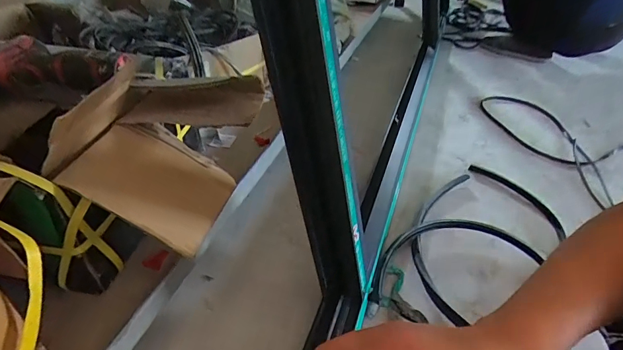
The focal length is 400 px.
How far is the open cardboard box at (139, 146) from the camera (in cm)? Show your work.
Opposite edges: (257, 76), (161, 242)
Real span ≈ 22.6 cm
Span in pixels = √((257 − 161)² + (242 − 76)²) = 192 px
Depth = focal length × real span / span in pixels = 400 × 22.6 / 192 = 47.1 cm
